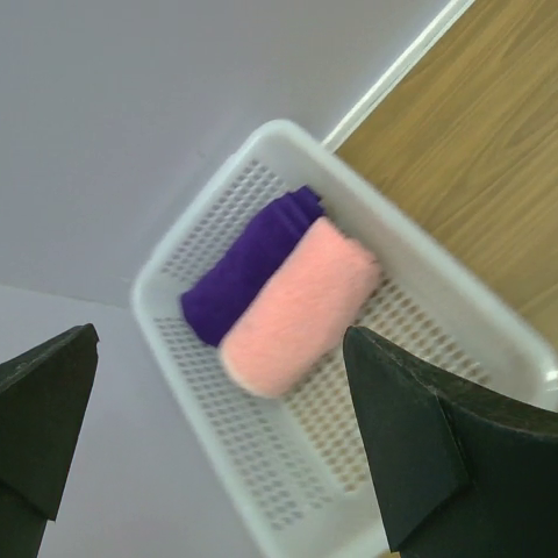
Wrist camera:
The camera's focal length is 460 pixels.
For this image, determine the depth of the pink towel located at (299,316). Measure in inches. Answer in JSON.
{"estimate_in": 16.4}
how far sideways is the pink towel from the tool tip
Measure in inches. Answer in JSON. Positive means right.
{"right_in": 2.5}
